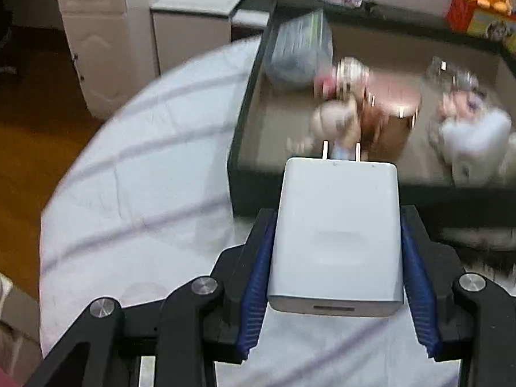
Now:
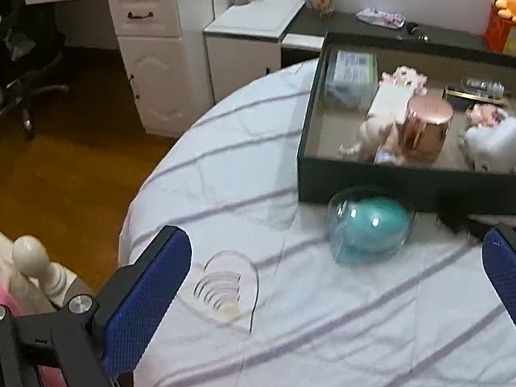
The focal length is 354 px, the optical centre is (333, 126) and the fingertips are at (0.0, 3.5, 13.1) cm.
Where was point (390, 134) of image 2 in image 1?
[350, 126]
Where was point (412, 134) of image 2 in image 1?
[372, 127]
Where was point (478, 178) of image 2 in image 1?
[456, 185]
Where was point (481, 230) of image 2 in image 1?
[465, 253]
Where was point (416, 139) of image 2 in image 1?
[377, 134]
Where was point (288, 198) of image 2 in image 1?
[220, 212]
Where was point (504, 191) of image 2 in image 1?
[487, 200]
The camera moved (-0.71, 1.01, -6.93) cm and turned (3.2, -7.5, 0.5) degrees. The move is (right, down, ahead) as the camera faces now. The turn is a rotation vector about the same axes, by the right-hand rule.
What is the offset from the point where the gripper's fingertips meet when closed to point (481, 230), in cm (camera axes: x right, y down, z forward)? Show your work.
Match in image 1: (465, 253)
Lens distortion: significant, but it mostly cancels in the depth
With the camera's turn undone = (465, 253) rotated by (-3.2, 7.5, -0.5) degrees = (526, 283)
Shift in y = 283 - 230 = 53 px
Pixels from centre = 283 - 126 = 157 px
Depth = (focal length * move down - pixels from centre * move ahead) / shift = (354 * 1.01 - 157 * (-6.93)) / 53 = (357.54 - (-1088.01)) / 53 = 1445.55 / 53 = 27.3 cm
Right of the camera ~ 12.7 cm
Down from the camera ~ 8.8 cm
From the fingertips = (right, down, depth) - fingertips = (12.7, 8.8, 27.3) - (0.0, 3.5, 13.1) = (12.7, 5.3, 14.2) cm
Would closing now pinch that exact spot? no
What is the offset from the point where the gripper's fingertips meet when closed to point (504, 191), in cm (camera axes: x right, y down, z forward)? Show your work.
Match in image 1: (487, 200)
Lens distortion: significant, but it mostly cancels in the depth
With the camera's turn undone = (487, 200) rotated by (-3.2, 7.5, -0.5) degrees = (549, 225)
Shift in x = 549 - 504 = 45 px
Pixels from centre = 549 - 333 = 216 px
Depth = (focal length * move right - pixels from centre * move ahead) / shift = (354 * (-0.71) - 216 * (-6.93)) / 45 = (-251.34 - (-1496.88)) / 45 = 1245.54 / 45 = 27.7 cm
Right of the camera ~ 14.7 cm
Down from the camera ~ 5.6 cm
From the fingertips = (right, down, depth) - fingertips = (14.7, 5.6, 27.7) - (0.0, 3.5, 13.1) = (14.7, 2.1, 14.6) cm
Would closing now pinch that exact spot? no
